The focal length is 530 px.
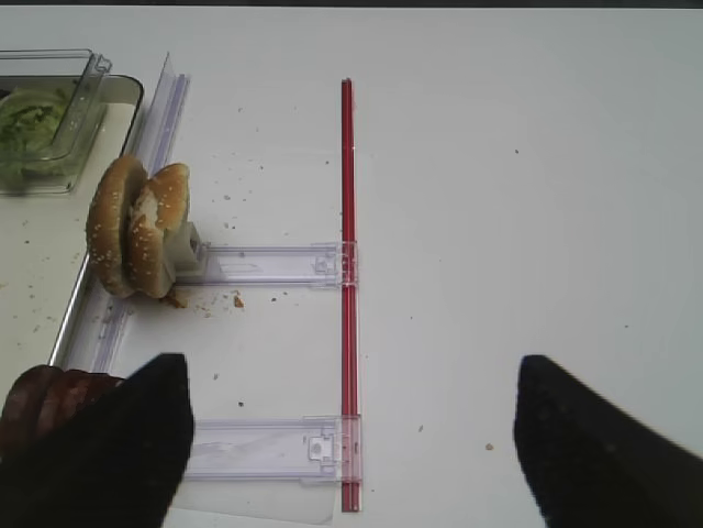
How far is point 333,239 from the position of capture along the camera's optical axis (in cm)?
42.4

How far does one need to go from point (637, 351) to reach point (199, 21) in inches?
21.31

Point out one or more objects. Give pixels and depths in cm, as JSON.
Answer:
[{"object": "red strip", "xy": [346, 276], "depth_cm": 40.3}]

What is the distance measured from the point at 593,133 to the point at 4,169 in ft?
1.675

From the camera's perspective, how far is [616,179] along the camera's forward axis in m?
0.470

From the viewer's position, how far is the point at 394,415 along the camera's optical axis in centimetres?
34.1

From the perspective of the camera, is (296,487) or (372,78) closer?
(296,487)

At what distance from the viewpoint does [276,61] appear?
0.562 m

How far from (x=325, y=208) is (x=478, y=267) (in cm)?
13.2

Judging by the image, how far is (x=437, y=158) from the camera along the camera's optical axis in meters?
0.481

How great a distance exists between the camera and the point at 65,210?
43.4 centimetres

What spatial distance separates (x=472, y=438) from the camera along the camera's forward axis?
13.15 inches

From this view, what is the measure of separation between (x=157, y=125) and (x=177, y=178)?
0.589 ft

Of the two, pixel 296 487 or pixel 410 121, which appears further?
pixel 410 121

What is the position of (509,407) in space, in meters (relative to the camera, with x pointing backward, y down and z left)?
(-0.347, 0.103, -0.099)

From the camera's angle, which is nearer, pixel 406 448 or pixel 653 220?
pixel 406 448

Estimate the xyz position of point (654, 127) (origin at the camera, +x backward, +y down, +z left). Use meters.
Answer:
(-0.513, -0.114, -0.284)

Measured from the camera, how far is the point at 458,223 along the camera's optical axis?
0.436 metres
